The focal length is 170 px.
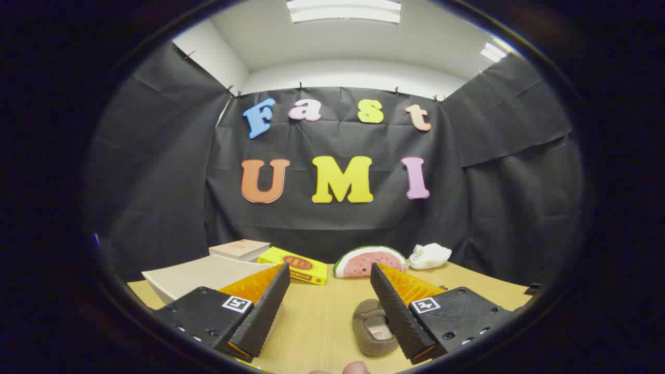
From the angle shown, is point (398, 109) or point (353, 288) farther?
point (398, 109)

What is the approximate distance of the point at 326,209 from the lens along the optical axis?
3.100 ft

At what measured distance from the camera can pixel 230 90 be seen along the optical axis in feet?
3.264

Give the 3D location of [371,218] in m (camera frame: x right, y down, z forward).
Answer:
(0.197, 0.195, 0.938)

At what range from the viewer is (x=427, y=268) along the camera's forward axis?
0.585 metres

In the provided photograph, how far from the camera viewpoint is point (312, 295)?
428 mm

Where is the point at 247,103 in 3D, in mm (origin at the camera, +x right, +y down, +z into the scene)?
(-735, -805, 1032)

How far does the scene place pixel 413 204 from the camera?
0.959 meters

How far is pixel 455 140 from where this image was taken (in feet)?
3.261

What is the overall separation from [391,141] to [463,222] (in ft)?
2.671

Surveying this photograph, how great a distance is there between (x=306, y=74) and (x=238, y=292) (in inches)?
67.89

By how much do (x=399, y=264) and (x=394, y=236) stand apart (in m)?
0.350

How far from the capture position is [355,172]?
98.8 centimetres

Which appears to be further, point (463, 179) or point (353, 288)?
point (463, 179)

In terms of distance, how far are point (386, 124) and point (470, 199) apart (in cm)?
84.7

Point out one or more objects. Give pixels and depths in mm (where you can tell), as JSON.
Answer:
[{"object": "yellow box", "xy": [296, 265], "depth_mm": 552}, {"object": "pale beige storage box", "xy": [200, 278]}, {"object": "watermelon-slice plush", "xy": [370, 261]}, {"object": "beige book", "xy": [240, 249], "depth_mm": 564}, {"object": "small white plush toy", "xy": [430, 255], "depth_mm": 577}, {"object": "small brown plush shoe", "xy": [371, 328]}]

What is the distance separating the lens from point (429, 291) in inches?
3.24

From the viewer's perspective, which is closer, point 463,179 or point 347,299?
point 347,299
